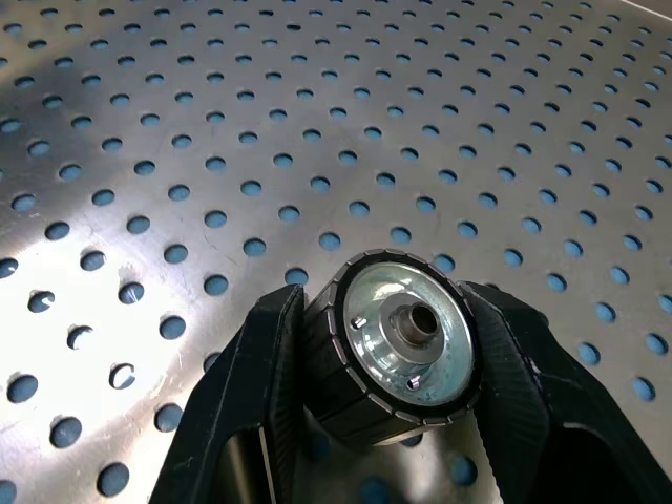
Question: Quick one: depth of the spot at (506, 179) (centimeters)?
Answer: 15.5 centimeters

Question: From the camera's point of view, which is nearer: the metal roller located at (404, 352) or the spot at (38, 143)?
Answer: the metal roller located at (404, 352)

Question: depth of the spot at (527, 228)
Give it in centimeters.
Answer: 14.2 centimeters

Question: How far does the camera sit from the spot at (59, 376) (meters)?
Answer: 0.100 meters

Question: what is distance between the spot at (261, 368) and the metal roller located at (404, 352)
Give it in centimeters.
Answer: 2.7 centimeters

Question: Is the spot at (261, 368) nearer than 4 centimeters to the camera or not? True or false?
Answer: false

